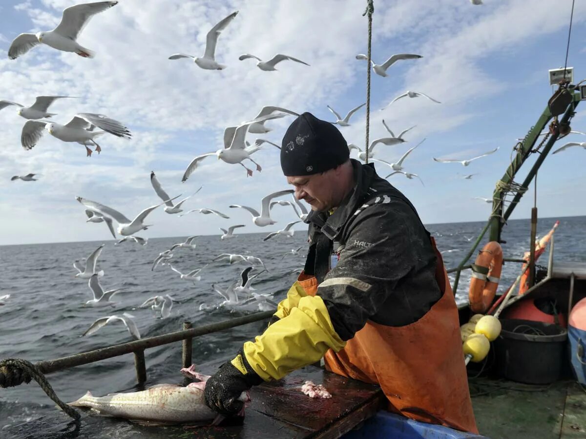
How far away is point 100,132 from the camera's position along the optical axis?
809 centimetres

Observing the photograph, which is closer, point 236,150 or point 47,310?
point 236,150

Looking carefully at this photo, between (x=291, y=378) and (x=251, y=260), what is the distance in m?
11.6

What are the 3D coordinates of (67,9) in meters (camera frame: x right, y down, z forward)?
(-3.85, -3.59, 7.04)

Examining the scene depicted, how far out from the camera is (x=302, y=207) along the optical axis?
1028 centimetres

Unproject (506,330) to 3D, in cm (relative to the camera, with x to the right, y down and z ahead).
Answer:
(256, 134, 495)

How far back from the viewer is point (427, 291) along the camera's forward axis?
6.82ft

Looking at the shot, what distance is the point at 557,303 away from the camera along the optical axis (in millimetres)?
5594

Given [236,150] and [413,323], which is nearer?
[413,323]

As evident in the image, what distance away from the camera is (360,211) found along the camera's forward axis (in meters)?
2.02

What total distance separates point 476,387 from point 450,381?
2.97 metres

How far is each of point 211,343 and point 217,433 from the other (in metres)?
7.63

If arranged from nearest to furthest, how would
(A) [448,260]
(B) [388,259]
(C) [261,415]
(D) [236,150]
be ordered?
(B) [388,259]
(C) [261,415]
(D) [236,150]
(A) [448,260]

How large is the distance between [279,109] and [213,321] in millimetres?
6888

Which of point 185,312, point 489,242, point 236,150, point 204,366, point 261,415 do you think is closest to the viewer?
point 261,415

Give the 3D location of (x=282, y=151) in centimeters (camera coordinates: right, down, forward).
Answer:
(-5, -37, 226)

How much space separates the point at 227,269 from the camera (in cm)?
2506

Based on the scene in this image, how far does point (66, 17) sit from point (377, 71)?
6.44 metres

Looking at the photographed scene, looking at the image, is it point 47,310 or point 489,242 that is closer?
point 489,242

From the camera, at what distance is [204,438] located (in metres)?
2.12

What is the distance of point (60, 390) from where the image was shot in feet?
23.9

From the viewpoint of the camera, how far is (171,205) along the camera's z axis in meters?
9.92

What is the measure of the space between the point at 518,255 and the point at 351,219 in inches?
808
